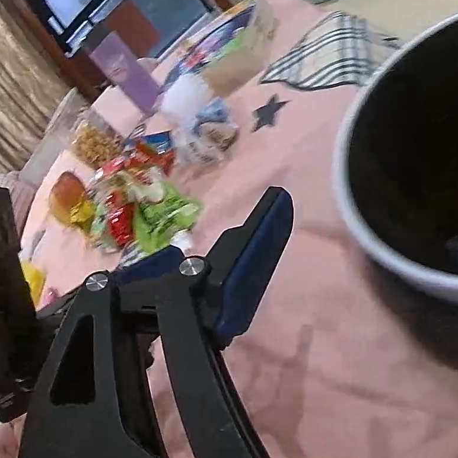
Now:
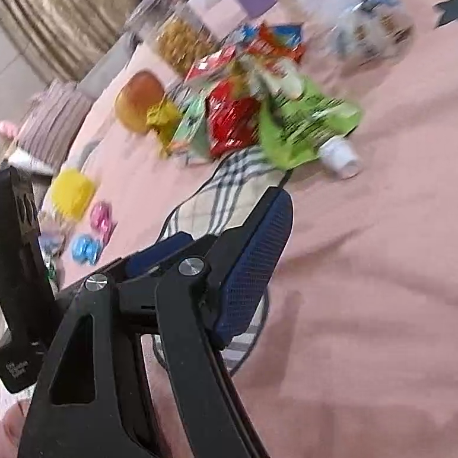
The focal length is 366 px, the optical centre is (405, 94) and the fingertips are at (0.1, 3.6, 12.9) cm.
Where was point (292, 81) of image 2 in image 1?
[156, 188]
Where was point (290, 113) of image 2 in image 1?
[151, 215]
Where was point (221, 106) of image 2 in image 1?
[113, 210]
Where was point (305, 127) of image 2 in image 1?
[162, 225]
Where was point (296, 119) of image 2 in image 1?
[155, 219]
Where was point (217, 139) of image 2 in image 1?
[115, 235]
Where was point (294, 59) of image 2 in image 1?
[165, 164]
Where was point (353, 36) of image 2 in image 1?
[190, 150]
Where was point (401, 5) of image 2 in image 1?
[228, 115]
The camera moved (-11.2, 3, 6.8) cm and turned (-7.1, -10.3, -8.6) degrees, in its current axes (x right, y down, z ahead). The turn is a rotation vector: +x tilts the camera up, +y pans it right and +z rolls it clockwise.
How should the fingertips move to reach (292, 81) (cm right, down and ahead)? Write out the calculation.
In image 1: (156, 188)
Lens distortion: too large to triangulate
Depth ≈ 26.8 cm
Right of the camera ≈ -8.6 cm
Down from the camera ≈ -1.0 cm
Offset = (right, down, depth) - fingertips = (-8.6, -1.0, 26.8) - (0.1, 3.6, 12.9) = (-8.7, -4.6, 13.9) cm
Would the fingertips close on that exact spot? no
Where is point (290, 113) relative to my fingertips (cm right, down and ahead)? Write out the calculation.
In image 1: (151, 215)
Lens distortion: too large to triangulate
Depth ≈ 24.1 cm
Right of the camera ≈ -7.8 cm
Down from the camera ≈ 1.3 cm
Offset = (right, down, depth) - fingertips = (-7.8, 1.3, 24.1) - (0.1, 3.6, 12.9) = (-7.9, -2.3, 11.2) cm
Would the fingertips close on that exact spot? no
